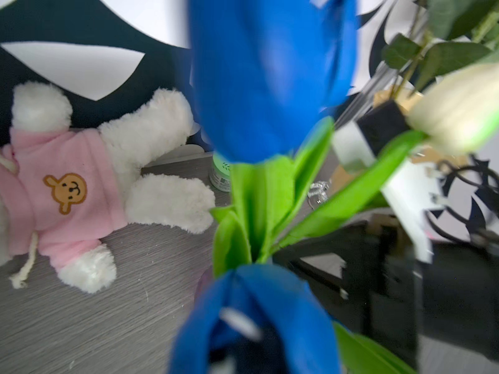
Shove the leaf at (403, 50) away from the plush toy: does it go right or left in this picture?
Right.
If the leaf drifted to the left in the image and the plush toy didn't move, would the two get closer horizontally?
Yes.
